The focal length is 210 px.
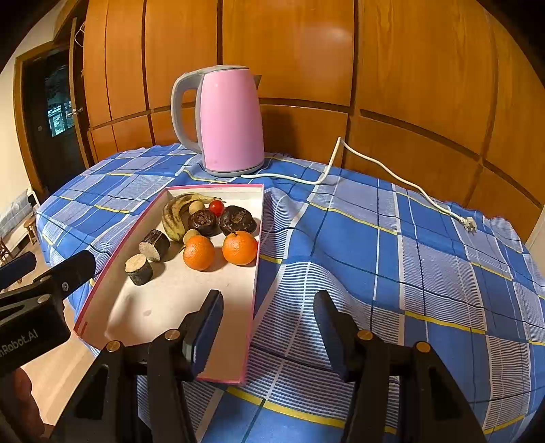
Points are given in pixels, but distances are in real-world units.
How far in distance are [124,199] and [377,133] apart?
2.014 ft

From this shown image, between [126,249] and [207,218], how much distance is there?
4.90 inches

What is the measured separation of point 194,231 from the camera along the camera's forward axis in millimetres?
256

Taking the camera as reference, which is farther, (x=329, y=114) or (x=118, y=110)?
(x=118, y=110)

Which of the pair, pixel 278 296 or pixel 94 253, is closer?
pixel 278 296

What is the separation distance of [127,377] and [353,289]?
8.96 inches

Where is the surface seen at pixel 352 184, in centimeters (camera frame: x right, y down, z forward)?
(18.1, -11.4, 41.7)

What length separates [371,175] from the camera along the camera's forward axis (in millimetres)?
479

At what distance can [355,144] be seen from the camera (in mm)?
454

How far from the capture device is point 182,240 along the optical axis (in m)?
0.264

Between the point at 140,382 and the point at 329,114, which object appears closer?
the point at 140,382

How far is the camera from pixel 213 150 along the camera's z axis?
1.292 ft

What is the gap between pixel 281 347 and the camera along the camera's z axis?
0.555 ft

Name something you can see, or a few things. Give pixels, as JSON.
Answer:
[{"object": "pink-rimmed tray", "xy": [257, 238]}]

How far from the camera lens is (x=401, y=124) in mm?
370

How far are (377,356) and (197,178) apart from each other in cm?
45.4

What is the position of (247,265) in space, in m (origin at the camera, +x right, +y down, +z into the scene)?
(-0.024, 0.032, 0.242)

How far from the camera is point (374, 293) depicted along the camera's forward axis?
21.8cm
